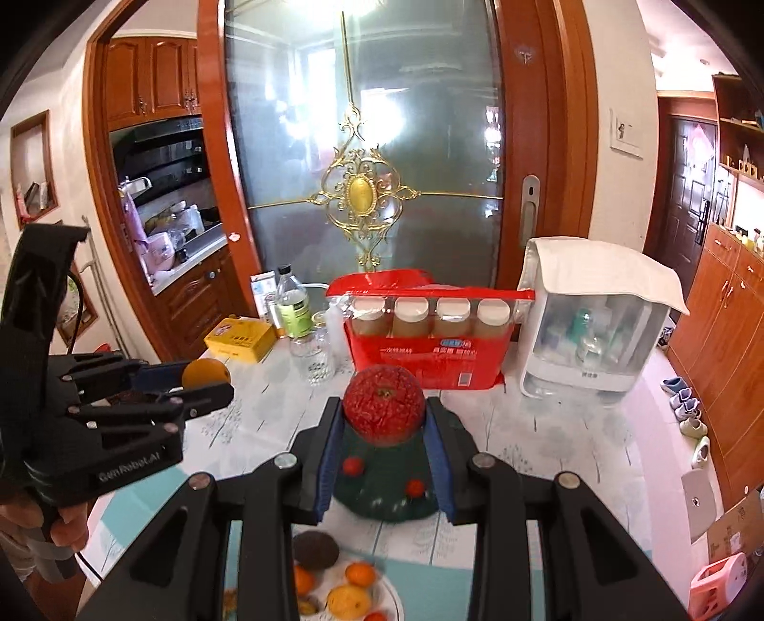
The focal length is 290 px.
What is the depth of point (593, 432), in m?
0.418
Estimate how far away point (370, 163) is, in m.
0.527
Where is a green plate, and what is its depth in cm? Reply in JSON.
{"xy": [383, 502], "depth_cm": 37.3}
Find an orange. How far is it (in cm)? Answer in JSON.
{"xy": [207, 373], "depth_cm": 16.3}
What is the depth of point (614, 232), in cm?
44.3
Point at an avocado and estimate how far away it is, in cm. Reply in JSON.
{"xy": [315, 549], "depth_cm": 28.1}
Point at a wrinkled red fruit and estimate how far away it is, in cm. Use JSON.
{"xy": [383, 404], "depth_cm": 10.6}
